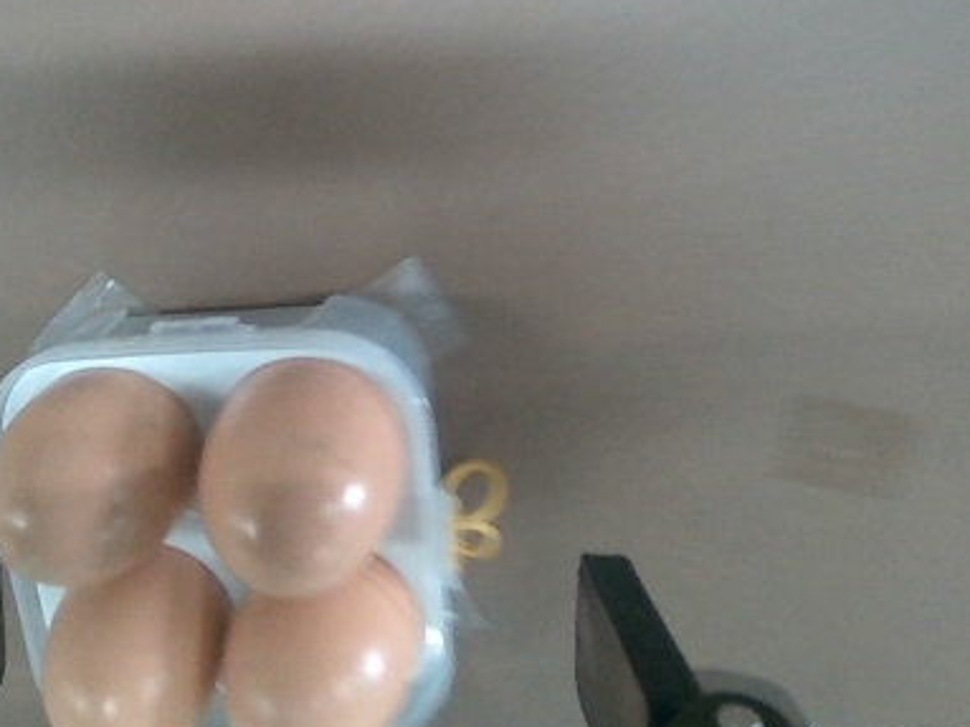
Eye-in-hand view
Across and up/down, how far is the white tray @ (24, 401) from where the TCP is pointing?
63 millimeters left, 14 millimeters up
What is the remaining forward travel for the fingers to reach the white tray @ (24, 401)?
53 millimeters
